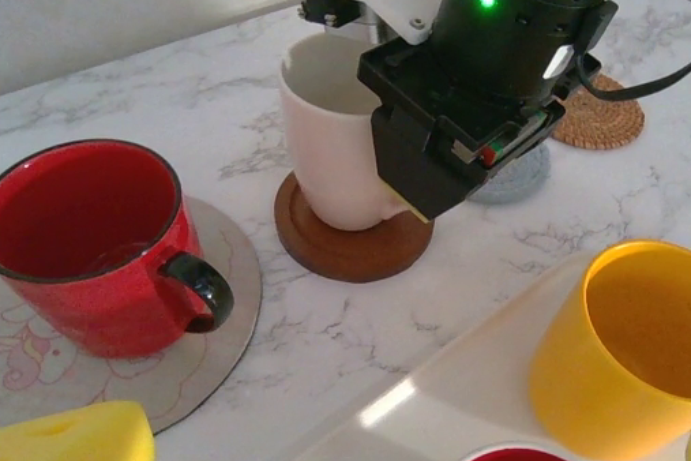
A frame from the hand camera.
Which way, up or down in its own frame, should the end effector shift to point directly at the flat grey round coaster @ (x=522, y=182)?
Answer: Go down.
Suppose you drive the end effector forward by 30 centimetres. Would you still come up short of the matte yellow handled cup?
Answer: no
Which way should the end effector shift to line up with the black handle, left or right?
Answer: Left, judging by the image.
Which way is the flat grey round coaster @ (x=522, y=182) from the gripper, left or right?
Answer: Right, judging by the image.
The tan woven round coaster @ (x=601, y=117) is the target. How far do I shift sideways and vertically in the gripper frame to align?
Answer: Go 15 centimetres right and 4 centimetres down.
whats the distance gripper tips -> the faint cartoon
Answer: The fingertips are 29 centimetres from the faint cartoon.
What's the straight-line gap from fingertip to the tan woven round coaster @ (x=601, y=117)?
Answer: Around 42 centimetres, I'd say.
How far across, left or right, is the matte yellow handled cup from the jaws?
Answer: 13 centimetres right.
